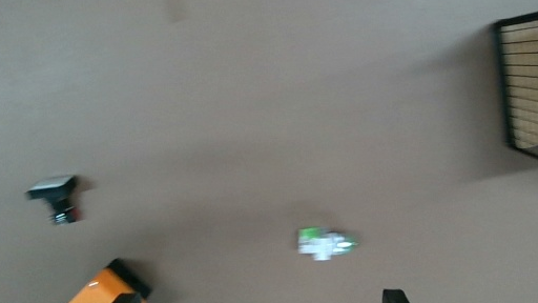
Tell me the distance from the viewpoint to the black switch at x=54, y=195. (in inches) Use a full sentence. Relative to the camera, the black switch at x=54, y=195 sits at a depth of 20.0in.
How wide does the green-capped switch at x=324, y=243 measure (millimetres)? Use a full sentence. To grasp the green-capped switch at x=324, y=243, the gripper must open about 41mm.
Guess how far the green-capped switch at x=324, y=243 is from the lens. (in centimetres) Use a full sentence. The range from the camera to the green-capped switch at x=324, y=243 is 51.3cm.
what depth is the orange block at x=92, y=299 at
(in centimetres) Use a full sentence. The estimated depth of the orange block at x=92, y=299 from the camera is 50.3cm.
